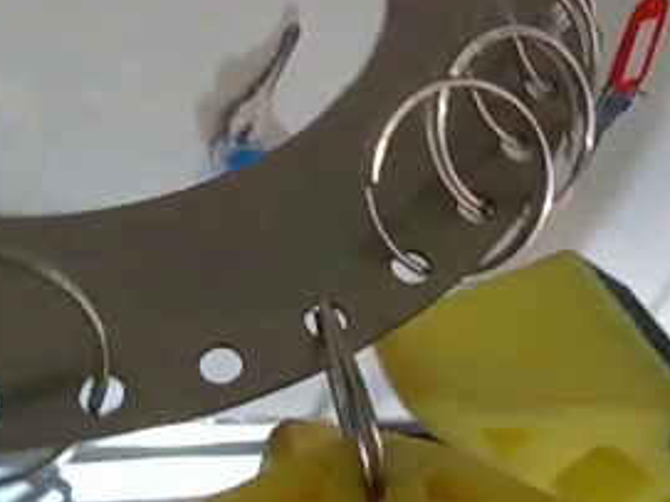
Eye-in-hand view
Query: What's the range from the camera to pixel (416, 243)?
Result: 12.9 centimetres
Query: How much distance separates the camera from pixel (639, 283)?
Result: 57.7 centimetres
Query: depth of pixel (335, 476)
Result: 8.6 centimetres
